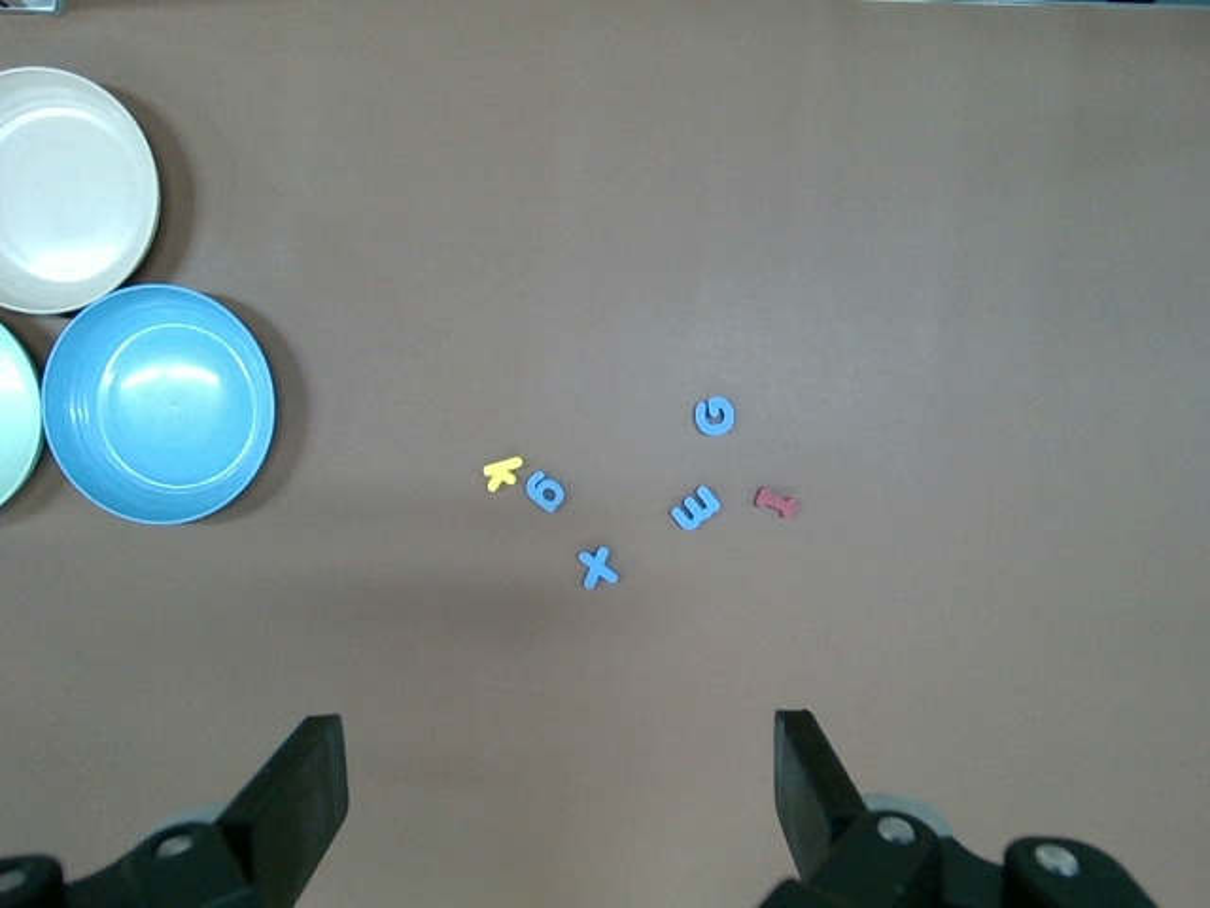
### Width of the blue plate at pixel (157, 383) please. [mm] Format: JSON
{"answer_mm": 192}

